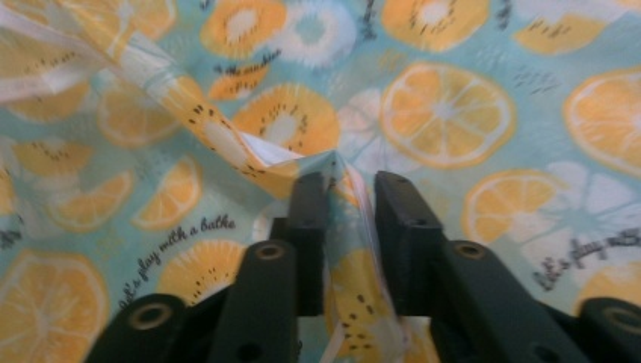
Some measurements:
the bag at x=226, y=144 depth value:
10.2 centimeters
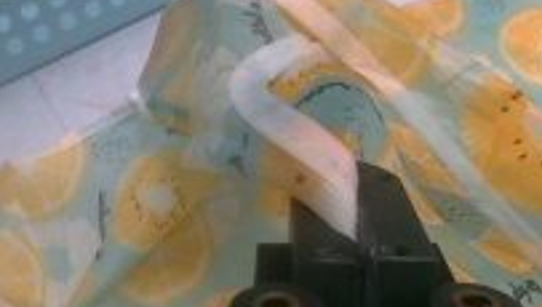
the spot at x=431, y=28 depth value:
31.0 centimeters
